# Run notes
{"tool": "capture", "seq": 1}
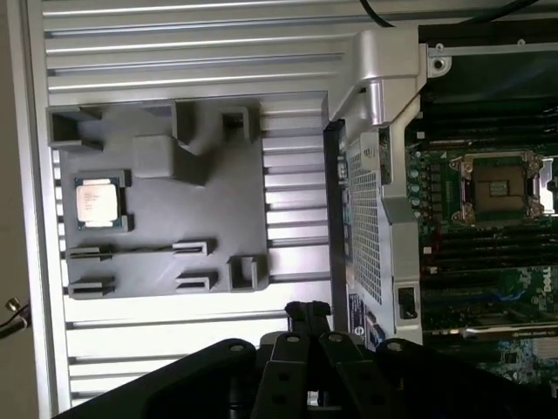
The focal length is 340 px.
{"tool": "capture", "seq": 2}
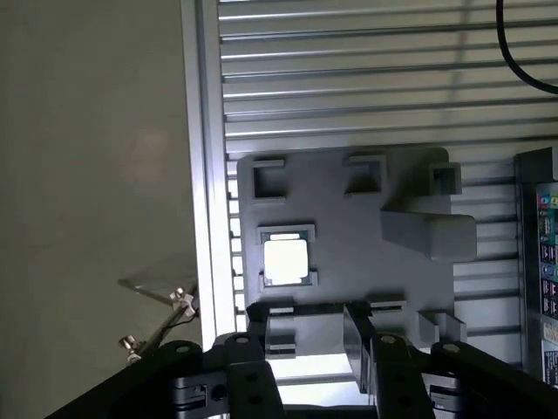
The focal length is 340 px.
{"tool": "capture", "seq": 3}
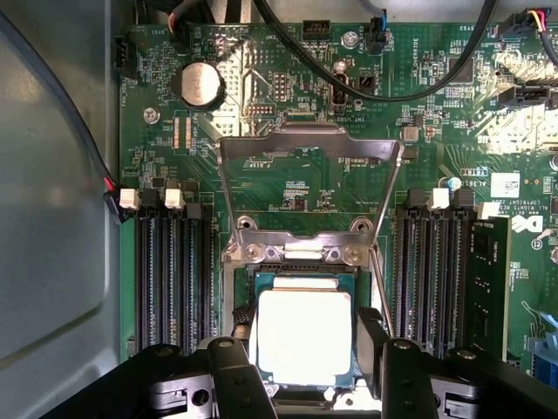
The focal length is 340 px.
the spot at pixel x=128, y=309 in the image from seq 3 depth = 17.0 cm
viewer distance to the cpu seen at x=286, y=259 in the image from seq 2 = 33.4 cm
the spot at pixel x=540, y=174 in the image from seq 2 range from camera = 31.4 cm
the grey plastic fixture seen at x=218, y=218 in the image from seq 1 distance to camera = 36.9 cm
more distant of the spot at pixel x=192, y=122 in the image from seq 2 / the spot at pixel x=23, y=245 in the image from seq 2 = The spot at pixel x=23, y=245 in the image from seq 2
